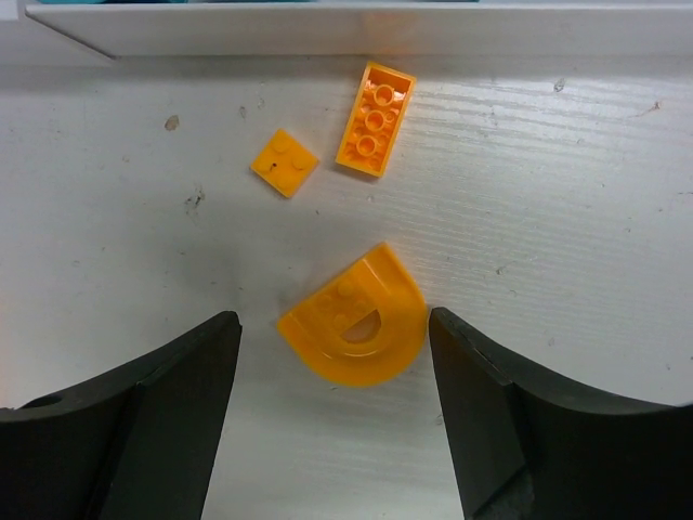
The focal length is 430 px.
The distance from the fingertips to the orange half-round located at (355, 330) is 1.1 centimeters.
